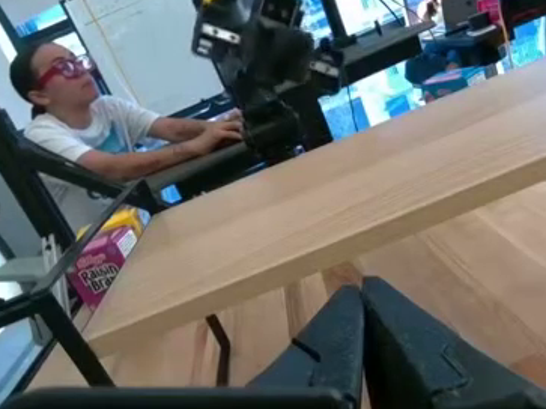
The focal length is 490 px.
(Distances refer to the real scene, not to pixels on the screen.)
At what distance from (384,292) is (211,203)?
1.010 feet

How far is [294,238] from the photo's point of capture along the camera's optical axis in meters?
0.26

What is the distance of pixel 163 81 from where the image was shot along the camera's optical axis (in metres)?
3.19

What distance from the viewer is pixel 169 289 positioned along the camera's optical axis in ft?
0.86

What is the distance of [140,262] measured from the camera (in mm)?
324

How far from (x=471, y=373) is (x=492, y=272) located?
0.39m

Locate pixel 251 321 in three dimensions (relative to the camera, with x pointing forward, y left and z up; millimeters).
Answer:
(505, 21, -120)

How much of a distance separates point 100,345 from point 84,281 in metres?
0.35

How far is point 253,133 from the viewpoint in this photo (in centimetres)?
73.1

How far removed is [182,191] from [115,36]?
235.0cm

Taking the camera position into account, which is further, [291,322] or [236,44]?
[236,44]

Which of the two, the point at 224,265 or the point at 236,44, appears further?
the point at 236,44

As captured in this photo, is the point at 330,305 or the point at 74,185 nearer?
the point at 330,305

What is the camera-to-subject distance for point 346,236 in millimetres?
234

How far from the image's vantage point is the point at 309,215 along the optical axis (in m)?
0.28

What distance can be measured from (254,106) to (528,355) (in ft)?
1.71

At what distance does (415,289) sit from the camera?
431mm

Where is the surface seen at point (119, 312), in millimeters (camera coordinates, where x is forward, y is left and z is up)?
(260, 79, -56)

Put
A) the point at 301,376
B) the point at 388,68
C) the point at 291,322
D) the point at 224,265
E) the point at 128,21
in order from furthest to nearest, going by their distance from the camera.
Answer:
the point at 128,21, the point at 388,68, the point at 291,322, the point at 224,265, the point at 301,376

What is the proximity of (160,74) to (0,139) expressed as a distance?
2.60 meters

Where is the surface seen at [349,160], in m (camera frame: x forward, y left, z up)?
(0.348, -0.056, 0.032)

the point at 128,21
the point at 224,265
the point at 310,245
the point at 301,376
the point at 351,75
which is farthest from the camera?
the point at 128,21

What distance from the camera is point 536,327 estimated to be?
1.077 feet
